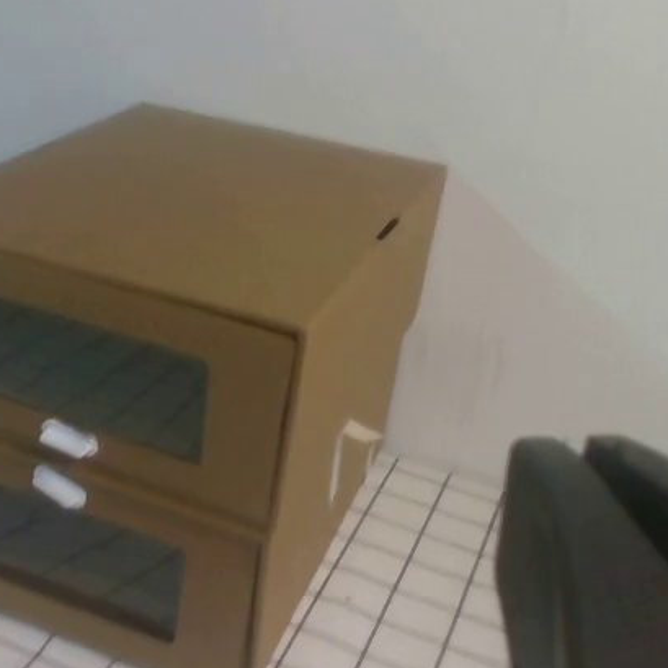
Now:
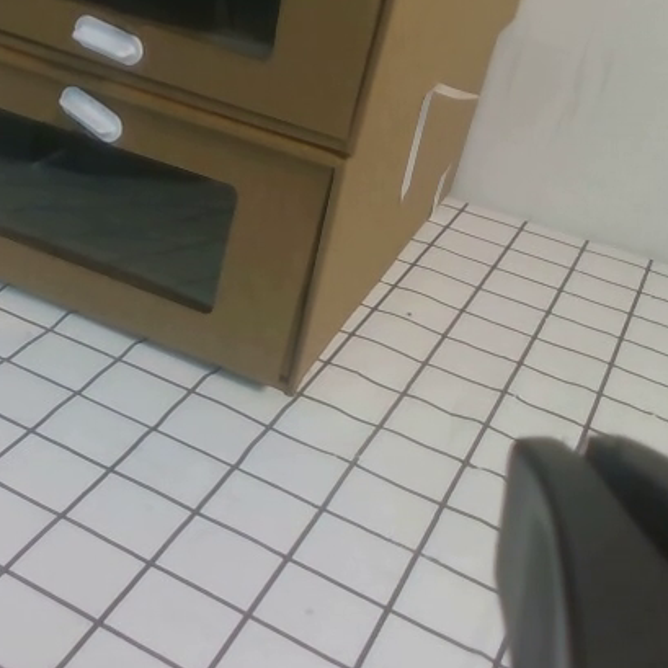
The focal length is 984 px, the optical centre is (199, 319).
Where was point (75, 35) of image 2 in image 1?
[42, 436]
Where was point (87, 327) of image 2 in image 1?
[69, 650]
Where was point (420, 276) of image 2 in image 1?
[357, 552]
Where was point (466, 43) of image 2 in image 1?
[372, 366]
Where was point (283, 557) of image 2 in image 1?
out of view
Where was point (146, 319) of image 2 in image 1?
[118, 645]
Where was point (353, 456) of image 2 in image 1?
out of view
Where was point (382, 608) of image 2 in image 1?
out of view
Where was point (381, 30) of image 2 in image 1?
[287, 443]
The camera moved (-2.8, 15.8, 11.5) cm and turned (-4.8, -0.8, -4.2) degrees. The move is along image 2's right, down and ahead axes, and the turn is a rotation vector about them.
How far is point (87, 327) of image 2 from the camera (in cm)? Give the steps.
In image 1: (69, 650)
Lens distortion: small
With the camera's turn undone = (69, 650) rotated by (4.8, 0.8, 4.2) degrees = (66, 551)
Shift in y = 551 − 327 = 224 px
Pixels from centre = 551 − 319 = 232 px
Depth = (focal length × move down − pixels from centre × move ahead) / shift = (984 × 15.8 − 232 × 11.5) / 224 = (15547.2 − 2668) / 224 = 12879.2 / 224 = 57.5 cm
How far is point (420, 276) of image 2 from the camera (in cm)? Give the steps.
In image 1: (357, 552)
Lens distortion: small
With the camera's turn undone = (357, 552) rotated by (4.8, 0.8, 4.2) degrees = (354, 478)
Shift in y = 478 − 276 = 202 px
Pixels from centre = 478 − 319 = 159 px
Depth = (focal length × move down − pixels from centre × move ahead) / shift = (984 × 15.8 − 159 × 11.5) / 202 = (15547.2 − 1828.5) / 202 = 13718.7 / 202 = 67.9 cm
